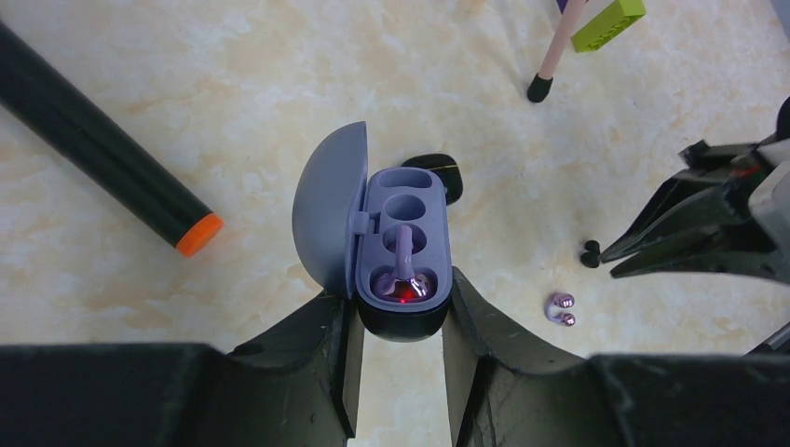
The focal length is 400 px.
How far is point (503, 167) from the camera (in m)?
0.377
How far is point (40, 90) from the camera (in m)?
0.235
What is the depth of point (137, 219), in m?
0.266
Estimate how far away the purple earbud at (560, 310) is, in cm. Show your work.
True size ≈ 2.8 cm
Edges: (560, 292), (560, 323)
Size in the image = 323 - 292 = 31 px
Depth = focal length × true size / size in the image = 400 × 2.8 / 31 = 36.1 cm
